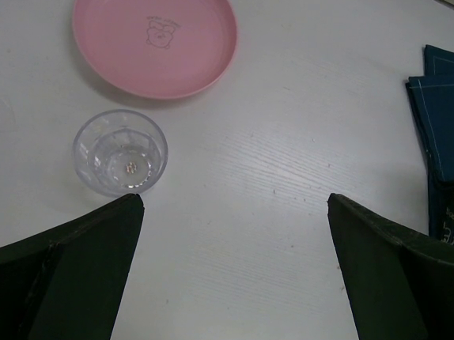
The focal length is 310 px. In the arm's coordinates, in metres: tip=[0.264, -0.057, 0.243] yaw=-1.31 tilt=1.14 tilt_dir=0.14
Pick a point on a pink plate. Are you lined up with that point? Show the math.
Pink plate: pixel (157, 32)
Spot straight below the gripper: (195, 224)
Offset right in the picture ≈ -0.057 m
Offset up in the picture ≈ 0.248 m
Picture right, in the arm's axes = (cos(yaw), sin(yaw)) = (cos(-1.31), sin(-1.31)) = (0.258, -0.966)
Picture up, in the arm's axes = (-sin(yaw), cos(yaw)) = (0.966, 0.258)
Move = offset right × picture right + offset up × picture up = -0.057 × (0.258, -0.966) + 0.248 × (0.966, 0.258) = (0.225, 0.119) m
Target = tip + move = (0.264, -0.057) + (0.225, 0.119) = (0.489, 0.062) m
Length of the move = √(0.225² + 0.119²) = 0.255 m
Lined up (within 0.02 m)? 0.255 ≥ 0.02, so no
